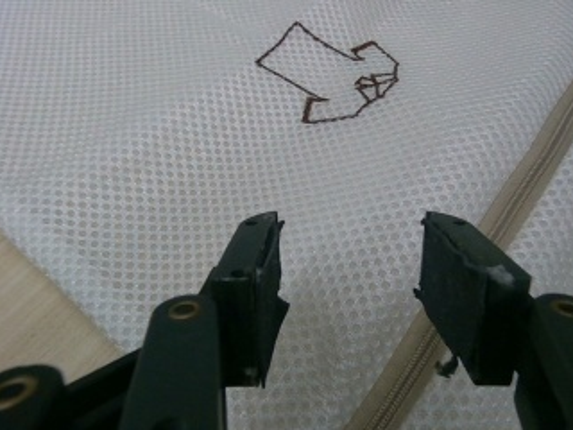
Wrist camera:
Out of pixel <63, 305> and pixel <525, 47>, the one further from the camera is pixel <525, 47>.
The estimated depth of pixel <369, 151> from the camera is 16.8 cm.
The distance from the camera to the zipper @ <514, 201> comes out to 14.9 cm.
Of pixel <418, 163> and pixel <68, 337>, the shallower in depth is pixel <68, 337>.
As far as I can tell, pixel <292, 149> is 17.2 cm from the camera.
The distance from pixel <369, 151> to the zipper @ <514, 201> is 6.3 cm.
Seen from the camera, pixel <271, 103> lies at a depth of 18.4 cm.
